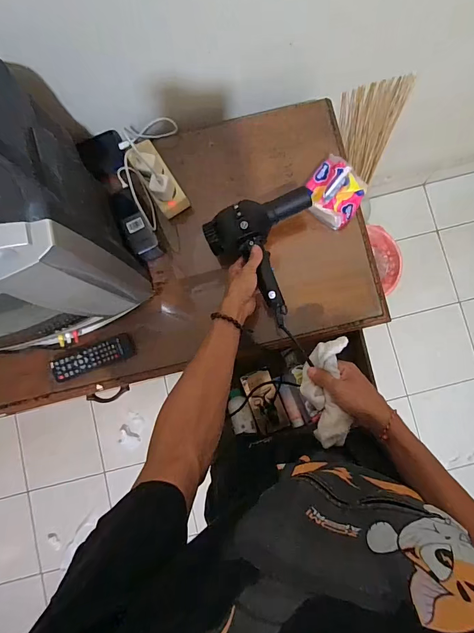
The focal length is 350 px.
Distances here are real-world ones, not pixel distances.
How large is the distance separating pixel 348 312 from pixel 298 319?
98mm

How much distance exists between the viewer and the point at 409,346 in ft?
4.612

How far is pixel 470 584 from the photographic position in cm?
22.5

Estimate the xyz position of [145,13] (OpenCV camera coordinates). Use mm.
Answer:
(-175, -587, 704)

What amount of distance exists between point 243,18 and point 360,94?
0.307 metres

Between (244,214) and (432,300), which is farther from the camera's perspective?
(432,300)

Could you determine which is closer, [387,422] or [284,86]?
[387,422]

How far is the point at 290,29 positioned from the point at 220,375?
77.6 centimetres

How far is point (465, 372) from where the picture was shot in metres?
1.284

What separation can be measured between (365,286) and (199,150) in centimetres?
44.2

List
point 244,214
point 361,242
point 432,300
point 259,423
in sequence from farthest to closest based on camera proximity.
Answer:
point 432,300 > point 259,423 > point 361,242 > point 244,214

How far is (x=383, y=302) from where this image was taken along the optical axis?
0.661m

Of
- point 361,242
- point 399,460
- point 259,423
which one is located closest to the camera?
point 399,460

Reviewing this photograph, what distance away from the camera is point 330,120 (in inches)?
28.11

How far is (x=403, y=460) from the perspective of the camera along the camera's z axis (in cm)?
42.3

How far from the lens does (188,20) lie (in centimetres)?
72.8

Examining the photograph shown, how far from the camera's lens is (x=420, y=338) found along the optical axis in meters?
1.383

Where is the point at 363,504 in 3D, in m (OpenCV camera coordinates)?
(0.124, 0.184, 0.331)

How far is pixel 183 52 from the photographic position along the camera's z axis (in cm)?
75.5

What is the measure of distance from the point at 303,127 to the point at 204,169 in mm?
219

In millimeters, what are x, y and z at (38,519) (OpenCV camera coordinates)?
(-809, 833, 1501)

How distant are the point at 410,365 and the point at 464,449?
0.367m

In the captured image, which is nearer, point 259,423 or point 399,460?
point 399,460
